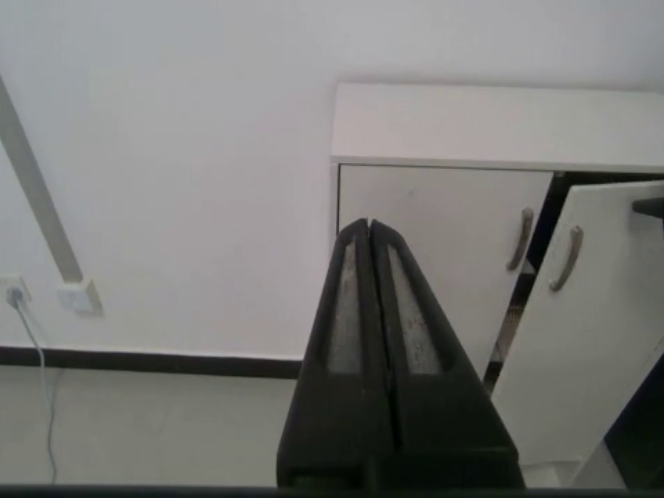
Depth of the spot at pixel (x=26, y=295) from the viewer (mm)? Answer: 1001
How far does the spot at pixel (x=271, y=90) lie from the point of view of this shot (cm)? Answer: 71
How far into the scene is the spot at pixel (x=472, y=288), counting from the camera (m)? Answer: 0.59
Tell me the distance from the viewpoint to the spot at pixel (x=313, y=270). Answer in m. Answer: 0.93
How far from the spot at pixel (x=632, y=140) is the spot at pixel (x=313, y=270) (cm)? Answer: 58
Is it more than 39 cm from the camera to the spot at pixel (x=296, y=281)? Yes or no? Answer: yes
